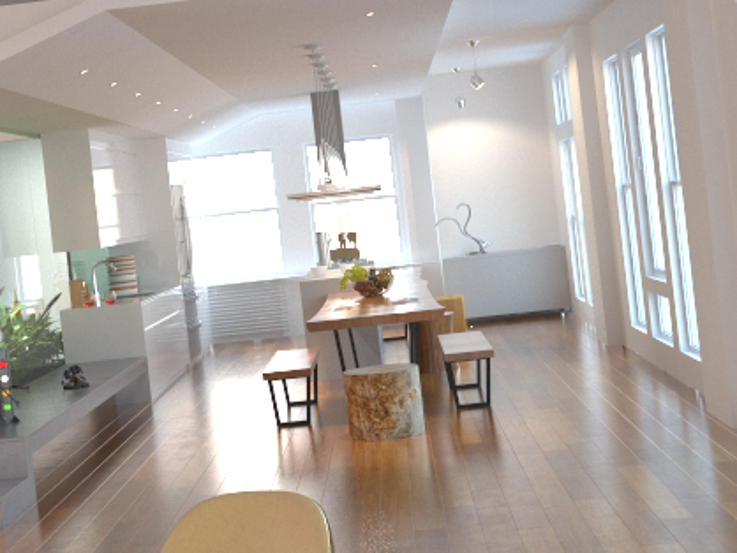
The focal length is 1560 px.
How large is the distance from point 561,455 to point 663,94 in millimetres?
3241

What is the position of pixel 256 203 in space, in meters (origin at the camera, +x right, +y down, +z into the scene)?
(-1.28, -0.84, 17.84)

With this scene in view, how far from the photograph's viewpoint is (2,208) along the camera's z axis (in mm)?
11135

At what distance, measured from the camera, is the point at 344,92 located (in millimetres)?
15445

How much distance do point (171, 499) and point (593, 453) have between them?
7.21 ft

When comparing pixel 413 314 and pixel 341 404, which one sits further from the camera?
pixel 341 404

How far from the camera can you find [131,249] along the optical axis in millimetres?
15134

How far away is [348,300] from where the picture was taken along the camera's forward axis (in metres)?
11.8

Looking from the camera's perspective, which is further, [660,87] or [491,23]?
[491,23]

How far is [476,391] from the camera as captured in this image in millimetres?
11179

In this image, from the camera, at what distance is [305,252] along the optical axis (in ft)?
58.1

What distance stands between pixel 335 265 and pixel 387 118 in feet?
10.6

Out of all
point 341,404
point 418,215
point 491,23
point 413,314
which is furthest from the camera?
point 418,215

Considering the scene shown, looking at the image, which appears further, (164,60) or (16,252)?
(16,252)

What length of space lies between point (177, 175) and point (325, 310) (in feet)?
17.3

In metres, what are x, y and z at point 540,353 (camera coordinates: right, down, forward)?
(1.44, 0.64, 13.27)

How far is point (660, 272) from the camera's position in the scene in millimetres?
11357

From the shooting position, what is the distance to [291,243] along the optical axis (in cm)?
1771

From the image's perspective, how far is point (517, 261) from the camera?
16737 mm

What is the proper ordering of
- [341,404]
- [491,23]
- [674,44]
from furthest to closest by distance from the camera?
[491,23]
[341,404]
[674,44]

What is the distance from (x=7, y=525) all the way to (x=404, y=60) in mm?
6010

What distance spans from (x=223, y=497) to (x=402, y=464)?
460cm

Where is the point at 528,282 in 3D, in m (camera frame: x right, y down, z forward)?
(1.69, 0.06, 16.74)
